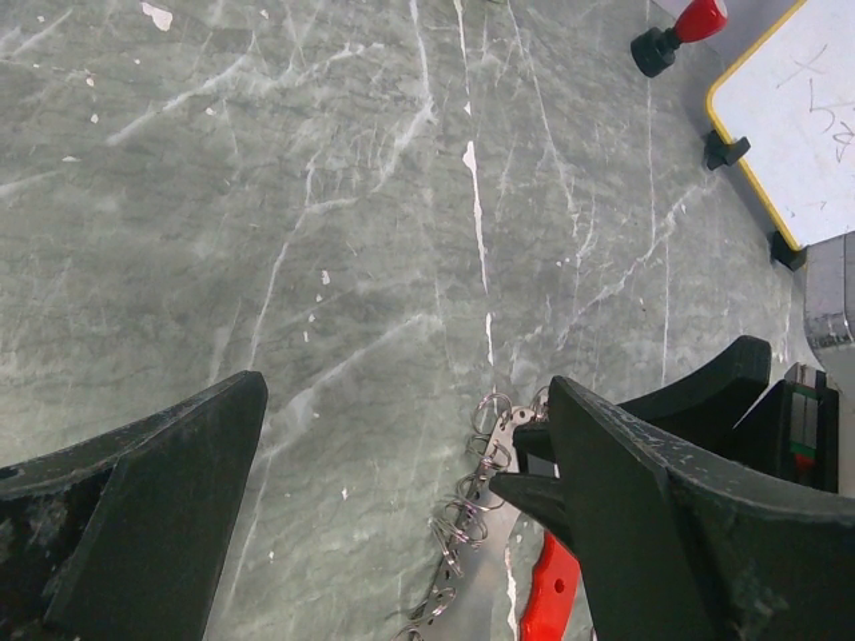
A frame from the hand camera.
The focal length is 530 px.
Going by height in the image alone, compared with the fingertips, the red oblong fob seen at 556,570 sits lower.
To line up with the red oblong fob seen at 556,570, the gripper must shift right.
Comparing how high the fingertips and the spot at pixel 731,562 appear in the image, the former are higher.
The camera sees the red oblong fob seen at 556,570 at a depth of 11 in.
